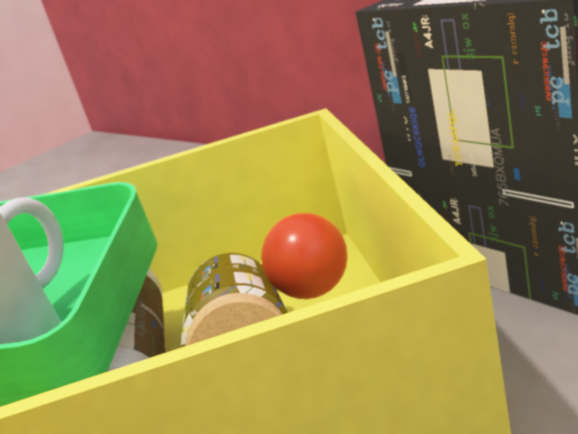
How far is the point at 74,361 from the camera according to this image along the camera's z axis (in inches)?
14.35

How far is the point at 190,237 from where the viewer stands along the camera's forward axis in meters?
0.59

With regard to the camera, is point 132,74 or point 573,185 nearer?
point 573,185

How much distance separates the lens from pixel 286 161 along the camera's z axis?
1.894 ft

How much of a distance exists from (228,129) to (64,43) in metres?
0.42

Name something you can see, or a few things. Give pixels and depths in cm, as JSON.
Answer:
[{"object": "mug", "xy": [19, 279], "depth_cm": 38.2}]

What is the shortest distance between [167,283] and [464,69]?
320 mm

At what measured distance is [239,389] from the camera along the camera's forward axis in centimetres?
30.4

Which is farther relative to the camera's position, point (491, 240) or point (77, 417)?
point (491, 240)

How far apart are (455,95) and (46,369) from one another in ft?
0.98

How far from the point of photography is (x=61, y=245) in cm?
44.3

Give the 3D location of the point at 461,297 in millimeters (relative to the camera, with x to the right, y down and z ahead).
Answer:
(79, 37, 308)

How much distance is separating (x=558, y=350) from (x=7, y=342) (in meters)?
0.33

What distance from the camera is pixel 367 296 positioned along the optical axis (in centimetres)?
30.0

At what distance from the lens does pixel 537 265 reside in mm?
447

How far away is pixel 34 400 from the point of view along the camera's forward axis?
0.29 m

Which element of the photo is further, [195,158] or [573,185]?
[195,158]

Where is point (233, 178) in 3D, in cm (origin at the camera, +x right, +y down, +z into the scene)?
(-4.8, -3.3, 57.4)
